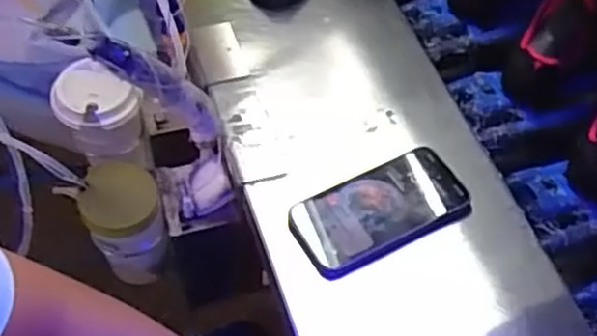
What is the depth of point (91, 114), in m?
0.756
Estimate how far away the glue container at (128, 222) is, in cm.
74.4
